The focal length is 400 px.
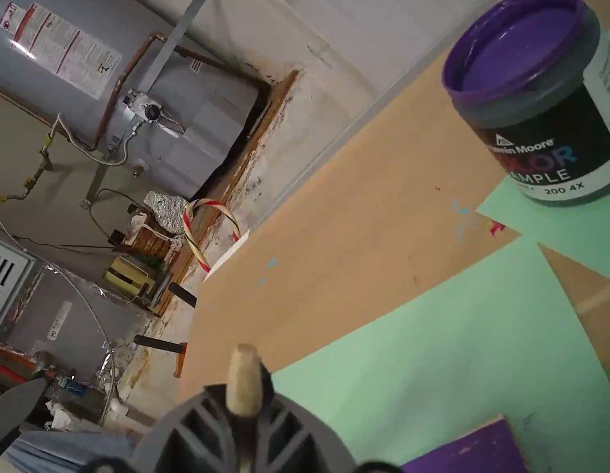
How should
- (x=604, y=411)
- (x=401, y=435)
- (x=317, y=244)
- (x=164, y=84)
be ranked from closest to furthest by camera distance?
(x=604, y=411)
(x=401, y=435)
(x=317, y=244)
(x=164, y=84)

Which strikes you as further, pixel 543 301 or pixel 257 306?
pixel 257 306

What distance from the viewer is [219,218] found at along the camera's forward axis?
1416 millimetres

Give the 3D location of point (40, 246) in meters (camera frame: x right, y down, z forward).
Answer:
(-1.246, 0.021, 1.684)

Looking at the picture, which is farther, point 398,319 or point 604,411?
point 398,319

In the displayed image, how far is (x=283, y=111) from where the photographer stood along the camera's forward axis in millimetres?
1594

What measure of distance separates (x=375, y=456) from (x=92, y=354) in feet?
4.713

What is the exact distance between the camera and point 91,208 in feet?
6.120

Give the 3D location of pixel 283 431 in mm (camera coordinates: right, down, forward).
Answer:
(-4, 48, 94)

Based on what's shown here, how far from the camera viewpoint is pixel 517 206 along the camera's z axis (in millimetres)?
217

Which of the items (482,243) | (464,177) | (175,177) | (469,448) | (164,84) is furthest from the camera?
(175,177)

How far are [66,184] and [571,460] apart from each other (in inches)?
84.00

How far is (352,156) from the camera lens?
1.294 ft

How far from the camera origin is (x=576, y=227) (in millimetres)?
183

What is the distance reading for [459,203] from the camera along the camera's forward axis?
0.829 ft

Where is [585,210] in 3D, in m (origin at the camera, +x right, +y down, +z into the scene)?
(0.131, -0.014, 0.185)

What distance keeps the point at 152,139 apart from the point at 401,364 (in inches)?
59.50

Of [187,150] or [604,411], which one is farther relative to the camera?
[187,150]

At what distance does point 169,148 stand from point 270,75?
0.592 m

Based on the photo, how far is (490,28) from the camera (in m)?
0.198

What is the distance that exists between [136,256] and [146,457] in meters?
1.740

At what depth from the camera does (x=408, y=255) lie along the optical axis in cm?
26.1

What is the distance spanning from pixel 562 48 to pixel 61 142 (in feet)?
7.014
